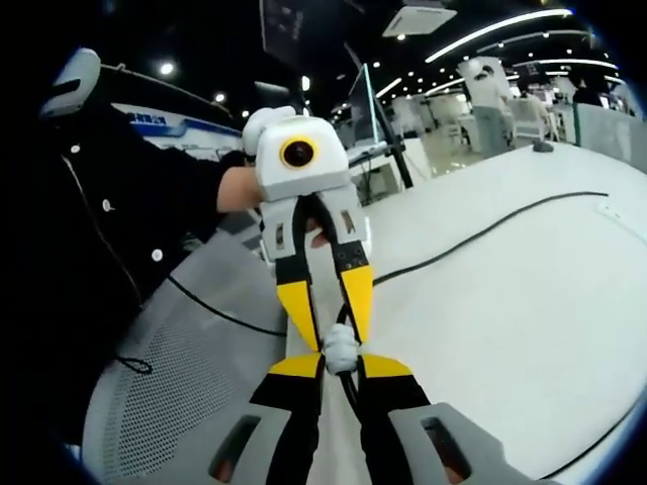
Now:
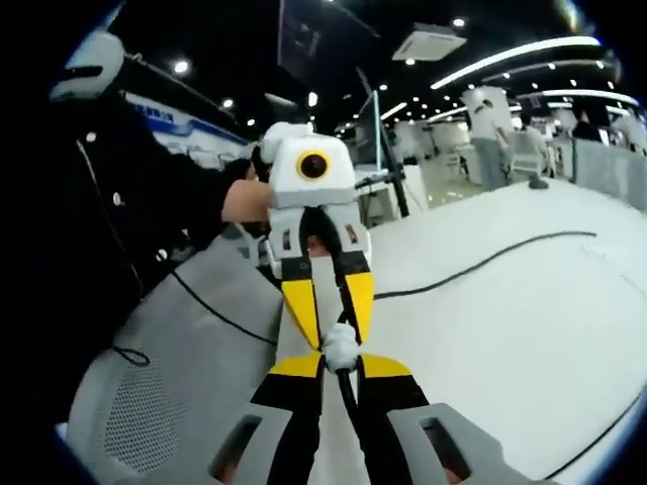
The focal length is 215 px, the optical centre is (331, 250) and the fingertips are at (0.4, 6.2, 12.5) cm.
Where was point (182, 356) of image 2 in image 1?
[187, 360]
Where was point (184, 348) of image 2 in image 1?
[189, 352]
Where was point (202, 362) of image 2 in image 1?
[209, 364]
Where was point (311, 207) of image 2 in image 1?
[305, 196]
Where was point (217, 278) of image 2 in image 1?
[219, 275]
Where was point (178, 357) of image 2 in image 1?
[183, 362]
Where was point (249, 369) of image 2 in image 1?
[259, 365]
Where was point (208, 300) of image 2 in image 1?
[210, 301]
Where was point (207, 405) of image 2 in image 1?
[217, 407]
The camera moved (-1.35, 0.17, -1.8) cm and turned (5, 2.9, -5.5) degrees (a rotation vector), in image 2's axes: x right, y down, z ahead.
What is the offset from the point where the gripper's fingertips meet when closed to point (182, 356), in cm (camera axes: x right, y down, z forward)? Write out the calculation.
In image 1: (187, 360)
Lens distortion: too large to triangulate
Depth ~ 17.9 cm
Right of the camera ~ -16.9 cm
Down from the camera ~ 12.0 cm
From the fingertips = (right, down, depth) - fingertips = (-16.9, 12.0, 17.9) - (0.4, 6.2, 12.5) = (-17.3, 5.8, 5.4) cm
Between the fingers? no
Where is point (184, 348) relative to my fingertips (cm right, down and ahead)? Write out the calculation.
In image 1: (189, 352)
Lens distortion: too large to triangulate
Depth ~ 18.7 cm
Right of the camera ~ -17.0 cm
Down from the camera ~ 11.3 cm
From the fingertips = (right, down, depth) - fingertips = (-17.0, 11.3, 18.7) - (0.4, 6.2, 12.5) = (-17.4, 5.1, 6.2) cm
Between the fingers? no
